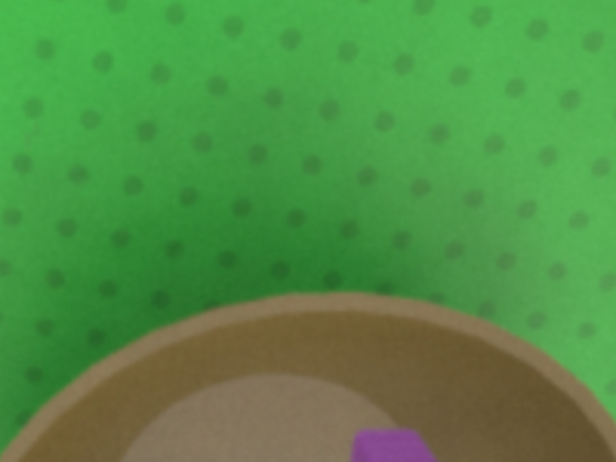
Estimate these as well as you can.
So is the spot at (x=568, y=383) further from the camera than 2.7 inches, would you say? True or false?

true

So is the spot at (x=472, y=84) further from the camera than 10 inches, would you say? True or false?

false

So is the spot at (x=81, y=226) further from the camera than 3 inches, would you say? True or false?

true

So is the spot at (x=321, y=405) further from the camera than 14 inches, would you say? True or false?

false

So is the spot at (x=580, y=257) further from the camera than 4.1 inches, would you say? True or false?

true

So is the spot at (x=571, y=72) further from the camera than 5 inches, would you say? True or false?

true

